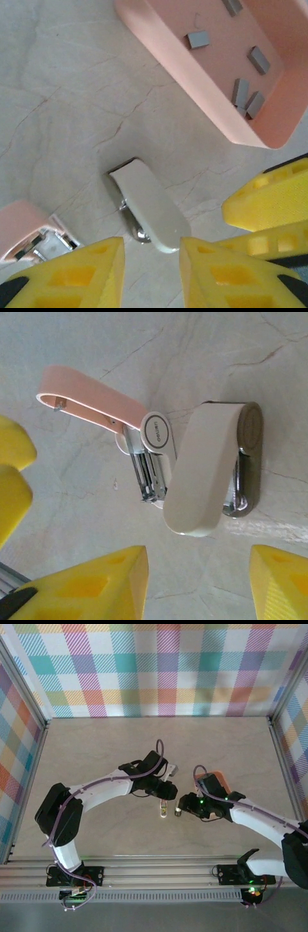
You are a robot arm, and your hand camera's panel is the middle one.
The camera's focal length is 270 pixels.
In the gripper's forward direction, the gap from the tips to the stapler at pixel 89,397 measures 6.3 centimetres.
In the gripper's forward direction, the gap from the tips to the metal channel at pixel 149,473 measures 8.1 centimetres.
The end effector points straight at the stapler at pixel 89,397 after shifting 5.4 centimetres left and 4.3 centimetres up.
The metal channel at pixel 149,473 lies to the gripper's left.
